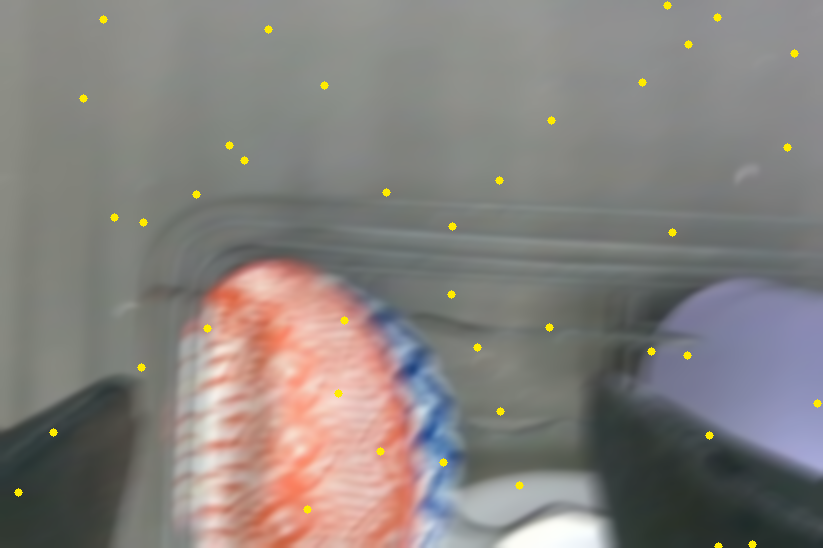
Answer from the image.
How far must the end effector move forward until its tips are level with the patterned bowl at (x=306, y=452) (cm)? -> 2.8
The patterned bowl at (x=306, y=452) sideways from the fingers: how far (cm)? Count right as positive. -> -1.5
